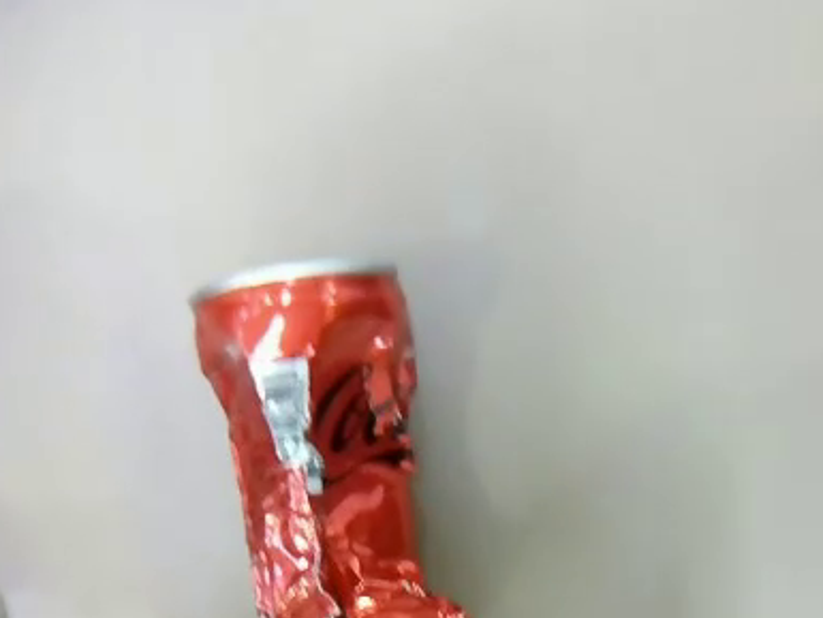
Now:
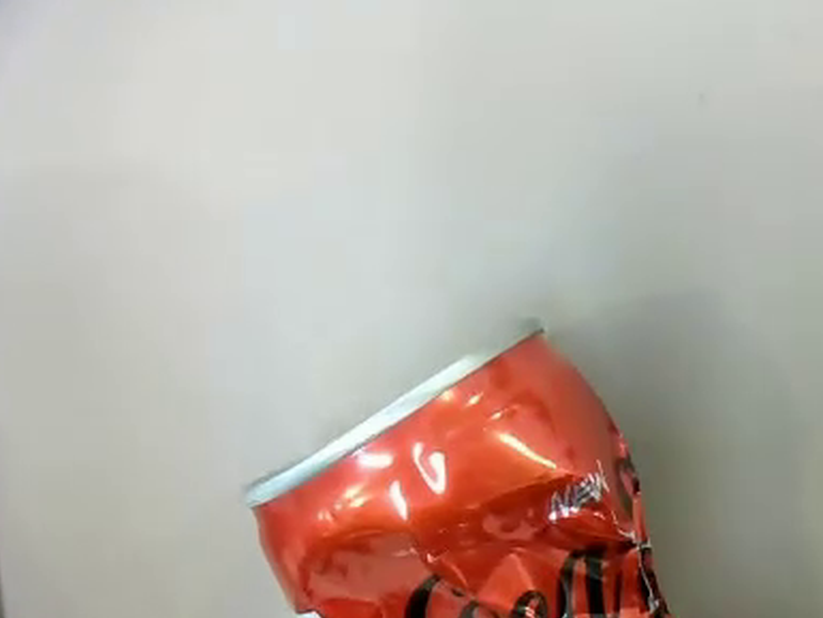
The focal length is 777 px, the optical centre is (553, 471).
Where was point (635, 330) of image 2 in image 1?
[382, 236]
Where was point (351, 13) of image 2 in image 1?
[178, 67]
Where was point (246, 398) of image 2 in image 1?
[135, 325]
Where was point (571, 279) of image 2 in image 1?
[337, 211]
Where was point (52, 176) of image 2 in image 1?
out of view
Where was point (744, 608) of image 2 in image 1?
[489, 407]
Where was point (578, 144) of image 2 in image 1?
[331, 129]
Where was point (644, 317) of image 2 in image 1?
[386, 228]
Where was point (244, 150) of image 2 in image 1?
[117, 164]
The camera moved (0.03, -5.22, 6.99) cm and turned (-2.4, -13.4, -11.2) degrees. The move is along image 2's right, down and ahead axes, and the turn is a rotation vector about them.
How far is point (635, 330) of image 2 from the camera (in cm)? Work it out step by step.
In image 1: (382, 236)
Lens distortion: too large to triangulate
Estimated depth ≈ 13.7 cm
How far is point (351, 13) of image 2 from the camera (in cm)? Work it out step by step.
In image 1: (178, 67)
Lens distortion: too large to triangulate
Estimated depth ≈ 12.6 cm
